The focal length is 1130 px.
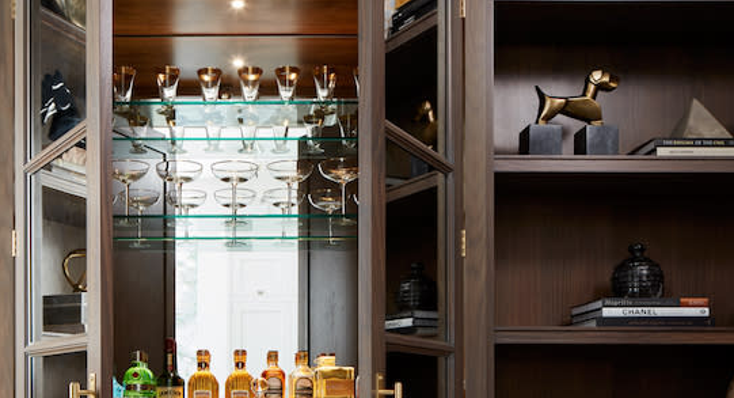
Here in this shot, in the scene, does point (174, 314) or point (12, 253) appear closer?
point (12, 253)

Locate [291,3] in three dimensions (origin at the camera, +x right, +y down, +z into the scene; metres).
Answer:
(-0.21, -0.53, 3.09)

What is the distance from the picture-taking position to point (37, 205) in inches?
103

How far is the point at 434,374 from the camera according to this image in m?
2.63

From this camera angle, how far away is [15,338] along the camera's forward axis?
8.85 ft

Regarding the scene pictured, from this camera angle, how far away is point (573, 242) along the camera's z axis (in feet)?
10.9

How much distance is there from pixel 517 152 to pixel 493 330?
689 mm

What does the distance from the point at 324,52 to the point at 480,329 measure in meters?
1.03

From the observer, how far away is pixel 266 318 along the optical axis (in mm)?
3262

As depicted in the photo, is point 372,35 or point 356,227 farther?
point 356,227

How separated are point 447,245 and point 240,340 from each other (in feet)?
2.66

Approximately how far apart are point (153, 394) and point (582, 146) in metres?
1.36

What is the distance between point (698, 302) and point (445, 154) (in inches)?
31.1

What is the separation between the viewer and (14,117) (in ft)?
9.10

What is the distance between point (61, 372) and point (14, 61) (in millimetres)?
839

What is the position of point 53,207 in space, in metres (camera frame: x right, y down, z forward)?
(-0.71, 0.02, 2.52)

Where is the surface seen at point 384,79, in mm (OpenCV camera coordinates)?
(35, -249, 2382)

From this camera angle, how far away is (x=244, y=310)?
326cm

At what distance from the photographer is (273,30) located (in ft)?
10.7

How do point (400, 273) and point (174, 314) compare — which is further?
point (174, 314)

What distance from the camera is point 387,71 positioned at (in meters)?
2.41
